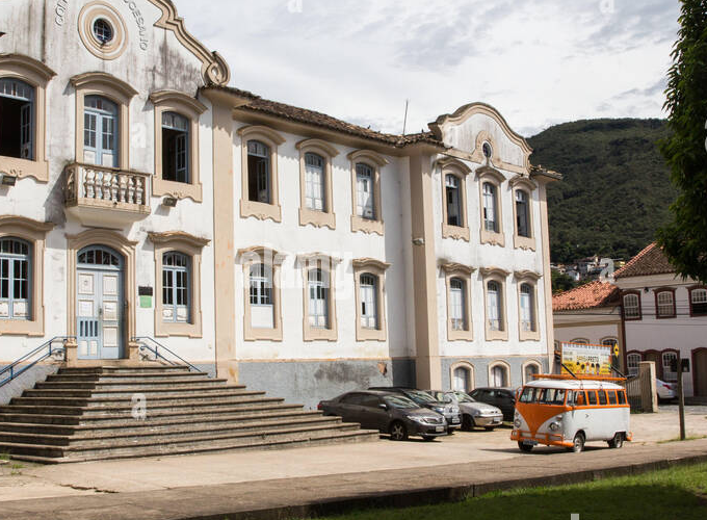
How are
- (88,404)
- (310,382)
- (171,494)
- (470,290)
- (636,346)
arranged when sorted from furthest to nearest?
(636,346), (470,290), (310,382), (88,404), (171,494)

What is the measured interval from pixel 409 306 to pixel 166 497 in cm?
2082

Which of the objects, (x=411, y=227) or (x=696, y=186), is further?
(x=411, y=227)

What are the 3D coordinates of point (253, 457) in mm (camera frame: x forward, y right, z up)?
(18251, -2166, -4253)

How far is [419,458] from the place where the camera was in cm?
1823

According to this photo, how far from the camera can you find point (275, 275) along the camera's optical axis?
27115mm

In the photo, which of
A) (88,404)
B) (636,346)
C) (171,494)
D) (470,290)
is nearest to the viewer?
(171,494)

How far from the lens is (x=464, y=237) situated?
33.3m

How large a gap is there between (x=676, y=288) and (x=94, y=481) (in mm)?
41900

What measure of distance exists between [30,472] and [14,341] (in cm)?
633

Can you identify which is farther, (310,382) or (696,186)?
(310,382)

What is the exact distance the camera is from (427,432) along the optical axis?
23554 mm

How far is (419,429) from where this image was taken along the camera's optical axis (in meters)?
23.5

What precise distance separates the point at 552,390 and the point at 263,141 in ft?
40.8

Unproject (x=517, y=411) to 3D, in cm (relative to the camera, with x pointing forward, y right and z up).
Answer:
(2074, 390, -364)

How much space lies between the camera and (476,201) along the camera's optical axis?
34.3m

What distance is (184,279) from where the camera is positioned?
80.7 feet

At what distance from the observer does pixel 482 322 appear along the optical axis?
33.5m

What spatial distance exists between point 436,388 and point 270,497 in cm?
1994

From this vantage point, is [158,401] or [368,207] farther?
[368,207]

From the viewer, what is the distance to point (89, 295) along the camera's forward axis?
22416 millimetres

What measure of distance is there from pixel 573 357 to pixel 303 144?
12.1m

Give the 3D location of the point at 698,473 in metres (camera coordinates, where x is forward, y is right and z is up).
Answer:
(15.21, 5.98, -3.74)
